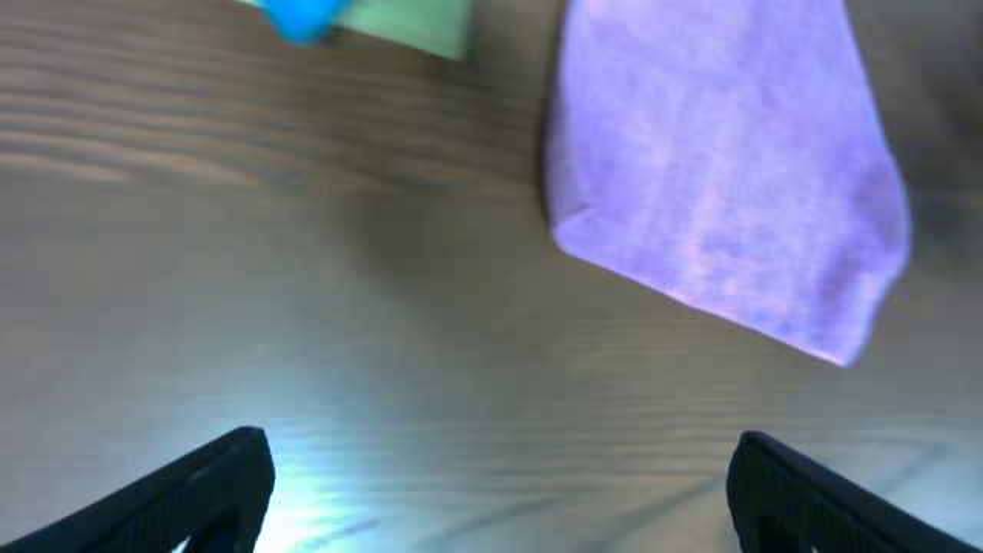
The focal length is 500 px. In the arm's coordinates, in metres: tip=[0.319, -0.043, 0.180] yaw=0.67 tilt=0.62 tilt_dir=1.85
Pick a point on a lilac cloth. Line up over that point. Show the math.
Lilac cloth: pixel (725, 191)
Going straight down, the gripper lands at: (403, 373)
Offset right in the image ~ 0.212 m
Offset up in the image ~ 0.120 m
Image right, in the arm's axes = (cos(yaw), sin(yaw)) = (cos(0.67), sin(0.67)) = (0.784, 0.621)
Image up, in the arm's axes = (-sin(yaw), cos(yaw)) = (-0.621, 0.784)
Move = offset right * image right + offset up * image up = 0.212 * (0.784, 0.621) + 0.120 * (-0.621, 0.784) = (0.092, 0.226) m
Goal = tip + move = (0.319, -0.043) + (0.092, 0.226) = (0.411, 0.183) m
Length of the move = sqrt(0.092**2 + 0.226**2) = 0.244 m
Lined up before moving (within 0.02 m)? 0.244 >= 0.02, so no
